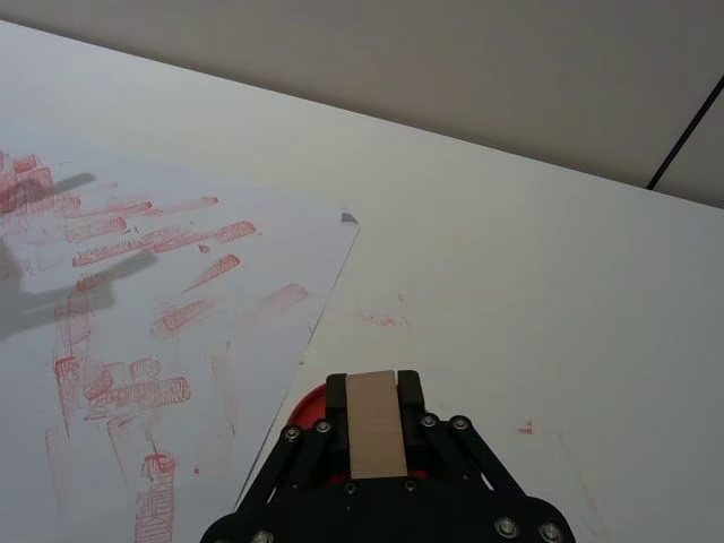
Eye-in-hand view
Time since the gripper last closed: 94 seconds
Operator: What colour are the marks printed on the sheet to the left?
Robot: Red
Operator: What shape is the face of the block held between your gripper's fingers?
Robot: Roughly rectangular
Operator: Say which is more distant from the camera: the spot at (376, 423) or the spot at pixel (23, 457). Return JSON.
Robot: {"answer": "spot at pixel (23, 457)"}
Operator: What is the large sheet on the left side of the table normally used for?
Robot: It is paper, normally used for writing, drawing or printing on.
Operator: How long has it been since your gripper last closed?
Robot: It has been 94 seconds since my gripper last closed.
